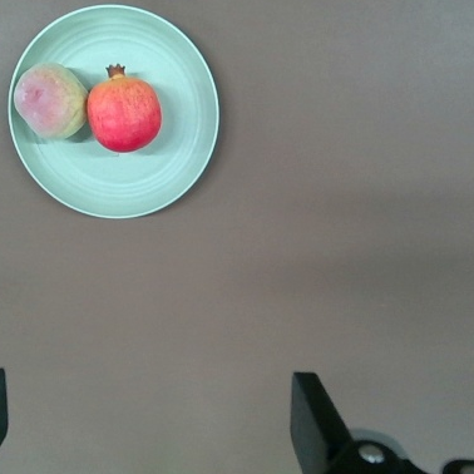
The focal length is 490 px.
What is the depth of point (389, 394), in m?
0.615
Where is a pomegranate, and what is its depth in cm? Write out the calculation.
Pixel: (123, 103)
Opposite edges: (91, 89), (155, 136)
Apparent size = sqrt((155 - 91)**2 + (136 - 89)**2) = 79 px
True size ~ 7.8 cm
Distance from the camera = focal length * true size / apparent size = 490 * 7.8 / 79 = 48.4 cm
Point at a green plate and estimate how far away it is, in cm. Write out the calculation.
Pixel: (100, 183)
Opposite edges: (114, 5), (114, 217)
Apparent size = 217 - 5 = 212 px
True size ~ 22.7 cm
Distance from the camera = focal length * true size / apparent size = 490 * 22.7 / 212 = 52.5 cm
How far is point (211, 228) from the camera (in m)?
0.572
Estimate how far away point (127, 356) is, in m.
0.612
